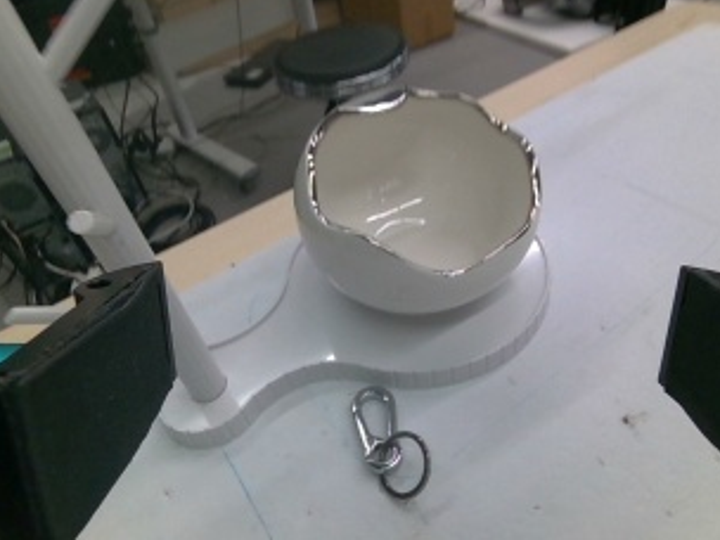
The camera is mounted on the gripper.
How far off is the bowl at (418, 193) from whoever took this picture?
33.0 centimetres

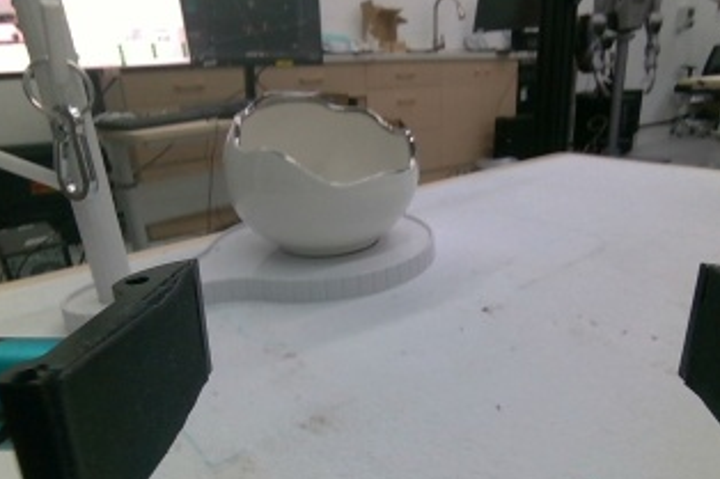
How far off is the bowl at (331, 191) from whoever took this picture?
29.9 centimetres

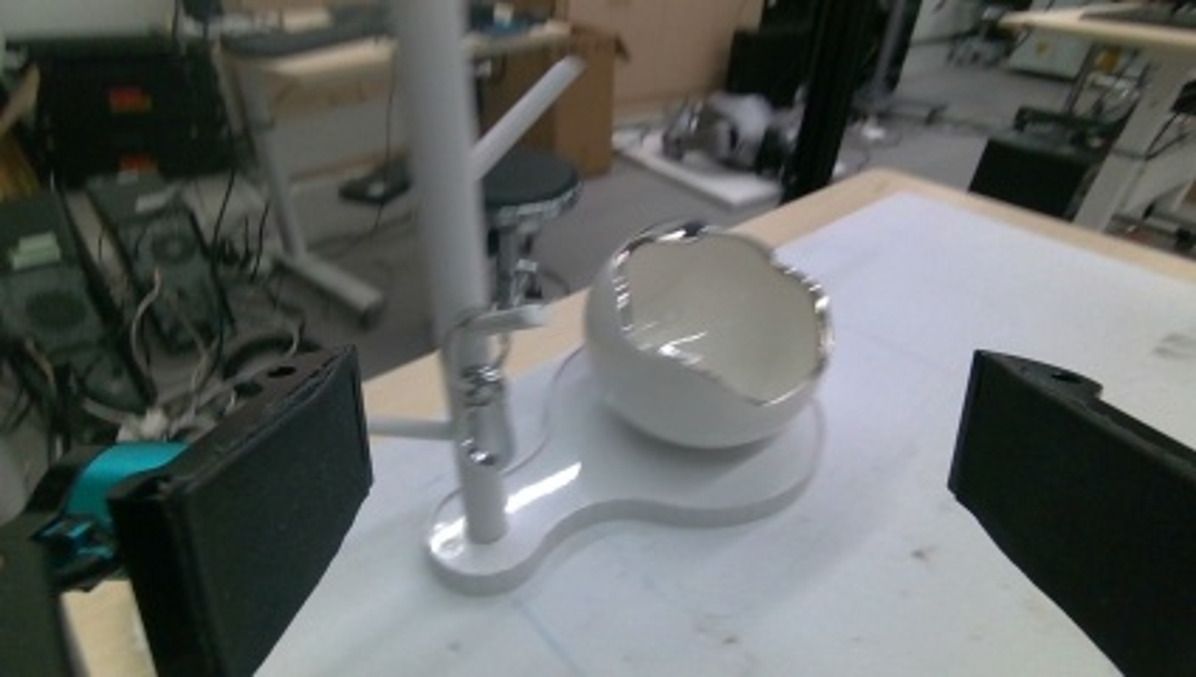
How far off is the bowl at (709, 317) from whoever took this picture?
38.0 centimetres

